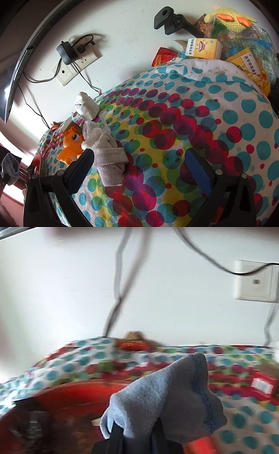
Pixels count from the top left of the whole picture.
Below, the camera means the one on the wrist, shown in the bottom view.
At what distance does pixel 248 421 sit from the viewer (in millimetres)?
277

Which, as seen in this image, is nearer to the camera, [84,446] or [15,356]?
[84,446]

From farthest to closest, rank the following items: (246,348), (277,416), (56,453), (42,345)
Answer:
(42,345) → (246,348) → (277,416) → (56,453)

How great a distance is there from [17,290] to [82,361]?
276 mm

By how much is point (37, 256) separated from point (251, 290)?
48.7 centimetres

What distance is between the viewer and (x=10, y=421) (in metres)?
0.27

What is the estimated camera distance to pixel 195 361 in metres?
0.14

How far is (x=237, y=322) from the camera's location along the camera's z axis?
0.46 m

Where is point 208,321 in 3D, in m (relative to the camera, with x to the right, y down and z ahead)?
(0.155, -0.045, 0.465)

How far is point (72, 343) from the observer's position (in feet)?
1.61

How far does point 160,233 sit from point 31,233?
292 mm

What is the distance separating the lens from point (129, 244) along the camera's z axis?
0.41 metres

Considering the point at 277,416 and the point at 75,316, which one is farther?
the point at 75,316

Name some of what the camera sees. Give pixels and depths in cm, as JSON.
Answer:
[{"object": "red basin", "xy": [71, 394], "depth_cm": 33.4}]

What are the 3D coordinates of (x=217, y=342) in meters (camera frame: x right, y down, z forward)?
(0.186, 0.002, 0.485)

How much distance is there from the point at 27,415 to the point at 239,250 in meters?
0.49

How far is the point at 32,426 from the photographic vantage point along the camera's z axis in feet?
0.85

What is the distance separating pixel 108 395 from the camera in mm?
334
